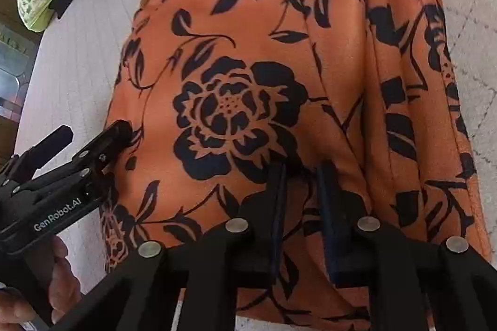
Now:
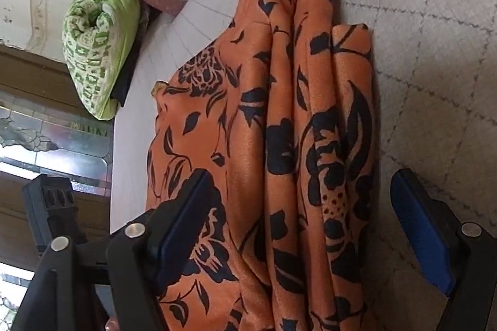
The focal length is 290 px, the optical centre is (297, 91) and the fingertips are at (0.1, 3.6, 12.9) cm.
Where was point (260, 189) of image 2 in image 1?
[364, 60]
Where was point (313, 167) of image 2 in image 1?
[431, 41]
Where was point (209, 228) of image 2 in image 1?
[269, 109]
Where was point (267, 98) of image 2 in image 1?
out of view
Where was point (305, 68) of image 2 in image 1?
out of view
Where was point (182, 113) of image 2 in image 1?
out of view
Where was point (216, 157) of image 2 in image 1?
[281, 35]
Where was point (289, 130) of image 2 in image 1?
[391, 15]
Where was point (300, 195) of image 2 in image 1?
[412, 66]
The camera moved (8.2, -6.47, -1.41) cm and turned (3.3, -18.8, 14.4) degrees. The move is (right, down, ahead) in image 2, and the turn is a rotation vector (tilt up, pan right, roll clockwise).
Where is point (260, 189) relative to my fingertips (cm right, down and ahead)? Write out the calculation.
Same point in image 1: (364, 60)
Lens distortion: small
With the camera's turn undone = (364, 60) rotated by (-3.3, 18.8, -14.4) degrees = (465, 43)
Disparity in x = 465 - 260 = 205 px
Pixels from centre = 465 - 297 = 168 px
Depth = (focal length * move right - pixels from centre * move ahead) / disparity = (290 * 8.2 - 168 * (-1.41)) / 205 = (2378 - (-236.88)) / 205 = 2614.88 / 205 = 12.8 cm
Right of the camera ≈ -1.7 cm
Down from the camera ≈ 4.5 cm
Offset = (right, down, depth) - fingertips = (-1.7, 4.5, 12.8) - (0.1, 3.6, 12.9) = (-1.8, 0.9, -0.1) cm
Between the fingers? yes
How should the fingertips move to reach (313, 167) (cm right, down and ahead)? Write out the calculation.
Same point in image 1: (431, 41)
Lens distortion: large, but it mostly cancels out here
With the camera's turn undone = (431, 41) rotated by (-3.3, 18.8, -14.4) degrees = (548, -4)
Disparity in x = 548 - 313 = 235 px
Pixels from centre = 548 - 297 = 251 px
Depth = (focal length * move right - pixels from centre * move ahead) / disparity = (290 * 8.2 - 251 * (-1.41)) / 235 = (2378 - (-353.91)) / 235 = 2731.91 / 235 = 11.6 cm
Right of the camera = (x - centre x) * depth / focal length = (313 - 297) * 11.6 / 290 = 0.6 cm
Down from the camera = (y - centre y) * depth / focal length = (167 - 91) * 11.6 / 290 = 3.0 cm
Offset = (right, down, depth) - fingertips = (0.6, 3.0, 11.6) - (0.1, 3.6, 12.9) = (0.5, -0.6, -1.3) cm
Between the fingers? yes
